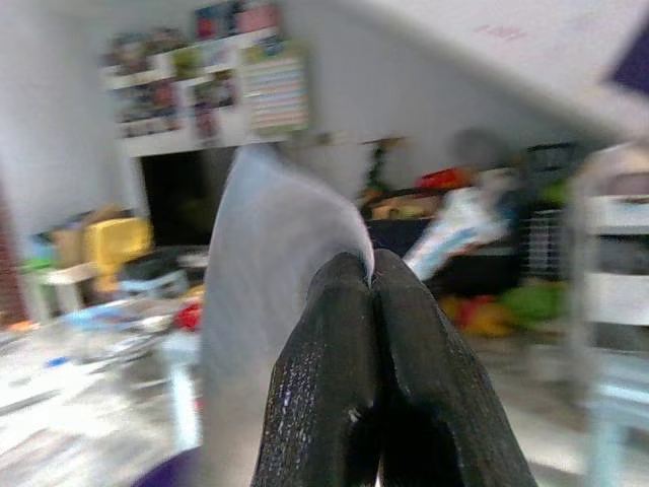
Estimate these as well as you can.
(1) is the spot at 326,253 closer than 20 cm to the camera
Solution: Yep
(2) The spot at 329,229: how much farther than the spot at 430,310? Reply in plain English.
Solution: The spot at 329,229 is farther by 3.3 cm.
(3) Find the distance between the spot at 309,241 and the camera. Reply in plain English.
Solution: It's about 10.5 cm away.
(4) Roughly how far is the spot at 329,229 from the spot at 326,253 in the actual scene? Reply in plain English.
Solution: ~0.6 cm
